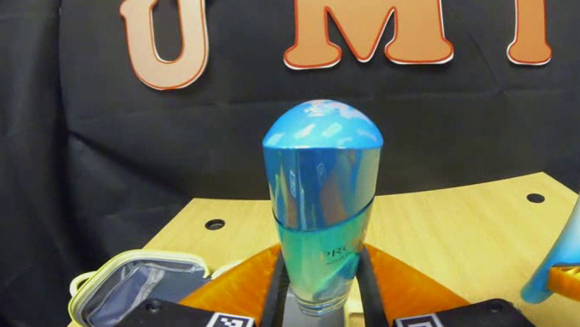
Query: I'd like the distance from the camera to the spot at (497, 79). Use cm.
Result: approximately 52.0 centimeters
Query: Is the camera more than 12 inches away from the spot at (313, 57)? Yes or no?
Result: yes
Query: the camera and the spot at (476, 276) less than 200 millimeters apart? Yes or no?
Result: no
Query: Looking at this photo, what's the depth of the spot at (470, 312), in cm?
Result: approximately 6.3 centimeters
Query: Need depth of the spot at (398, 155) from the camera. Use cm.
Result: approximately 67.7 centimeters
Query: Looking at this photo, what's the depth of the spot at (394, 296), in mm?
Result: approximately 90 millimeters
